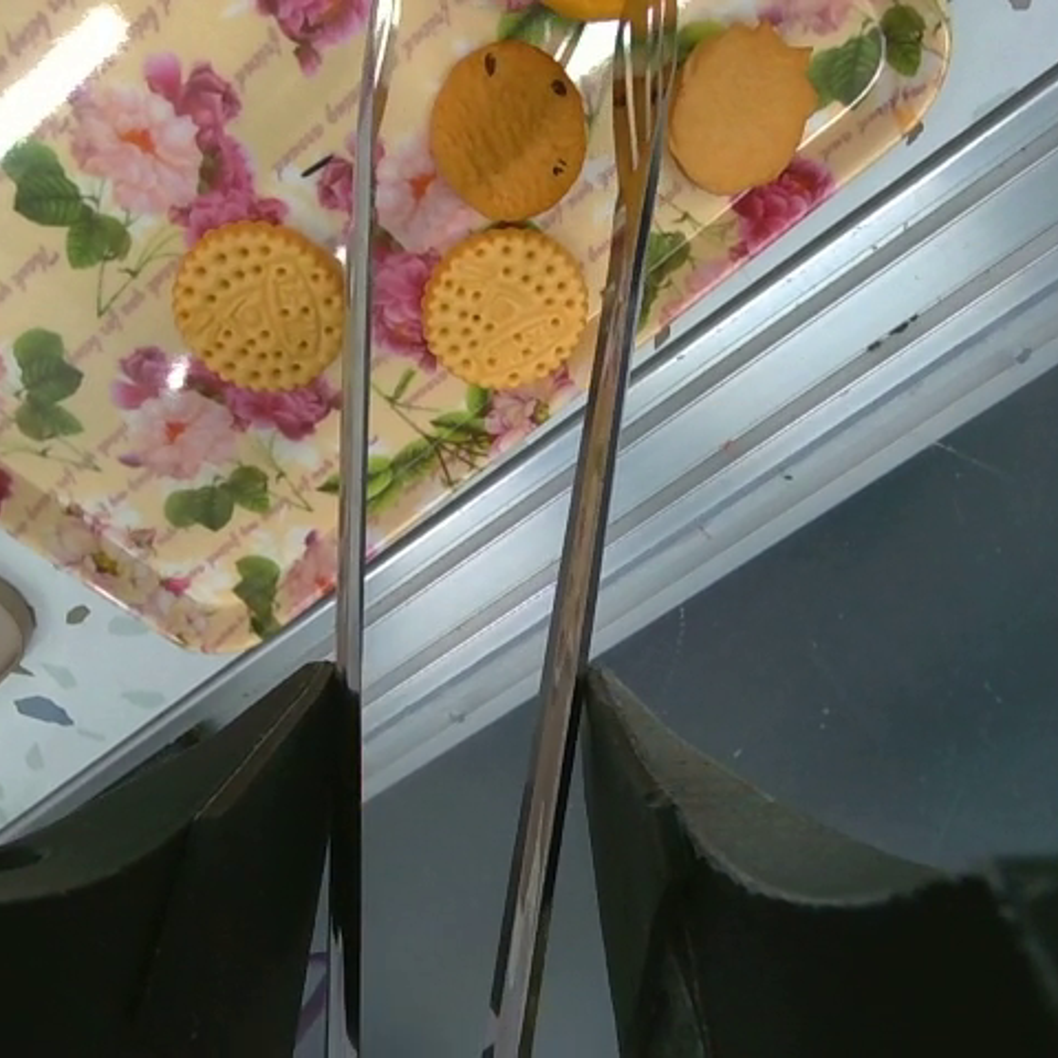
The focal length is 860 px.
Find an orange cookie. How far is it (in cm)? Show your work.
Pixel: (508, 109)
Opposite edges: (449, 70), (568, 188)
Size in pixels = √((568 - 449)² + (188 - 70)²) = 168 px
Physical size ≈ 4.2 cm
Distance = focal length · physical size / size in pixels = 860 · 4.2 / 168 = 21.5 cm
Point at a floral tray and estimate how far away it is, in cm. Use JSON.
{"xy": [9, 166], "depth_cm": 22.0}
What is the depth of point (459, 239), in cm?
24.4
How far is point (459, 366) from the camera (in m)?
0.255
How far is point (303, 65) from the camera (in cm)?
21.5
